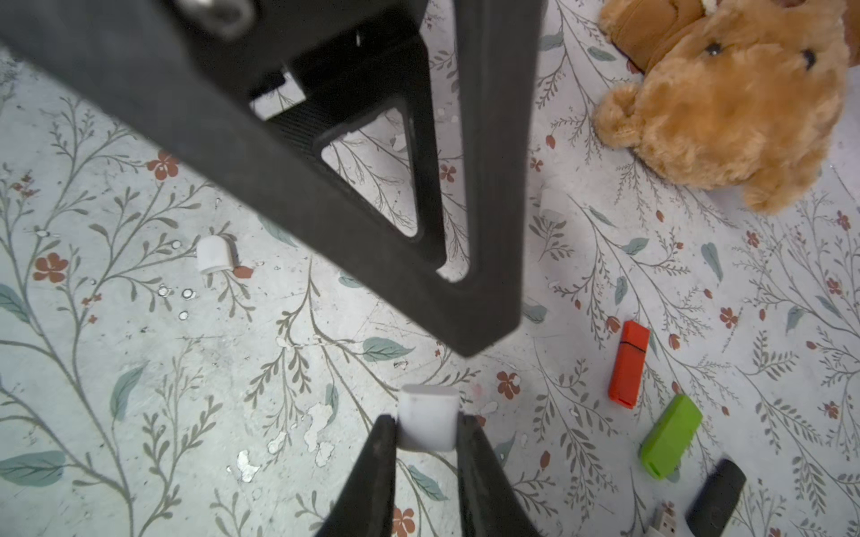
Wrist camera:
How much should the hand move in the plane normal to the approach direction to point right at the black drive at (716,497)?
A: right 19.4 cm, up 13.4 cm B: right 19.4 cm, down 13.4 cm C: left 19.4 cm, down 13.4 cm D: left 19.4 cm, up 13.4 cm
B
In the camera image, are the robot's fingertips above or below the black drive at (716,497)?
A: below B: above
B
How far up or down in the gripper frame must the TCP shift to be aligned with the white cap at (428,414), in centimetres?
up 0.6 cm
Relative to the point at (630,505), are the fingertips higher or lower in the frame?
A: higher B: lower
A
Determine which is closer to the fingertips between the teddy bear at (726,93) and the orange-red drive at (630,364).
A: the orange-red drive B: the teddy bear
A
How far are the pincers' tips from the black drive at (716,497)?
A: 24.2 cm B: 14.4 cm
A
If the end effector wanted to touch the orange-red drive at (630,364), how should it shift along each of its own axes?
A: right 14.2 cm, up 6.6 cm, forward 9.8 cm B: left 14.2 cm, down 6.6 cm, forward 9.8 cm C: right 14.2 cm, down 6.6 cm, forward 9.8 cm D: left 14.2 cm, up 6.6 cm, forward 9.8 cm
C
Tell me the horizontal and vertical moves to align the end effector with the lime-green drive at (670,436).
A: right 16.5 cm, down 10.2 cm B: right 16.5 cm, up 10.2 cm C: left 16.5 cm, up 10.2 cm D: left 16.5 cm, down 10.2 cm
A
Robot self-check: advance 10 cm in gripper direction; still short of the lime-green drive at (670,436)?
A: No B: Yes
A
